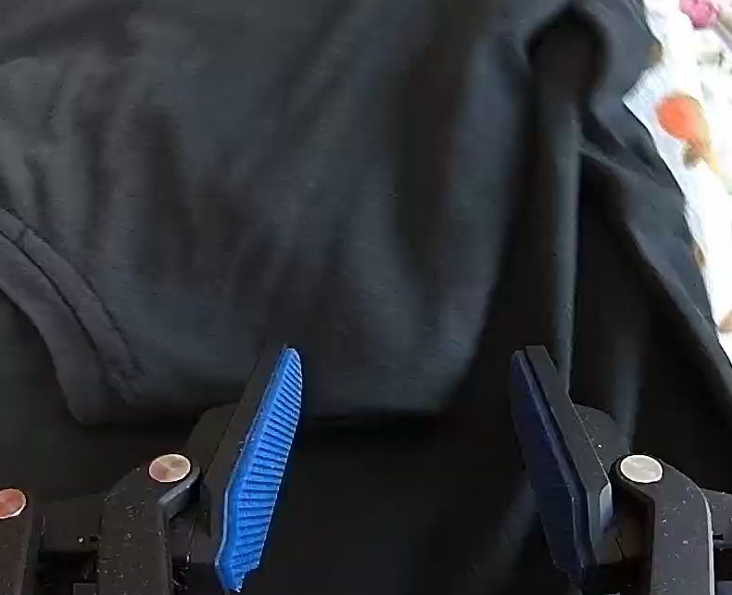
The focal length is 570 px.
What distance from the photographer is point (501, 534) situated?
126 millimetres

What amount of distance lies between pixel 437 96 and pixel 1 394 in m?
0.18

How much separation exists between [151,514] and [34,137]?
0.644 ft

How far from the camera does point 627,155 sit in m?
0.17

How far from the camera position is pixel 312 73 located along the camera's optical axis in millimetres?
204

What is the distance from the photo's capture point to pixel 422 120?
0.18 m

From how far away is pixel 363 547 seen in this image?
0.13 meters

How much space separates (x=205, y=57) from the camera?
21.8 centimetres

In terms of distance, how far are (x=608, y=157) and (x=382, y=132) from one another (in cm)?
7.6

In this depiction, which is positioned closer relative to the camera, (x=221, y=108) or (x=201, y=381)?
(x=201, y=381)

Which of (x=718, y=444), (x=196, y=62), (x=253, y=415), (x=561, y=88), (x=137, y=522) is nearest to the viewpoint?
(x=137, y=522)

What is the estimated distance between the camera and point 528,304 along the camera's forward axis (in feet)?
0.48

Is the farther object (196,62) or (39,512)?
(196,62)

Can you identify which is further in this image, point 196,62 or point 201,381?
point 196,62

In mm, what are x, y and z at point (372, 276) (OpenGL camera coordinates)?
(2, 6, -159)

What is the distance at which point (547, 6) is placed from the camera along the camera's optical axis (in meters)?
0.20

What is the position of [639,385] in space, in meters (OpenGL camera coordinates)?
(0.070, -0.024, -0.134)

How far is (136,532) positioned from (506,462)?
0.09 meters

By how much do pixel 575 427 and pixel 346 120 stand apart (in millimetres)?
138

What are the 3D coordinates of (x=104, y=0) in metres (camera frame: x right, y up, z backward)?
(-0.139, 0.149, -0.245)

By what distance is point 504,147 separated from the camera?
0.17 m

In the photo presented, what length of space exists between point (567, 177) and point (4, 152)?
0.709ft

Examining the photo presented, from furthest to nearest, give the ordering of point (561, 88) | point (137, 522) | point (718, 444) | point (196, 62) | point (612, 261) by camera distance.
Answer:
1. point (196, 62)
2. point (561, 88)
3. point (612, 261)
4. point (718, 444)
5. point (137, 522)
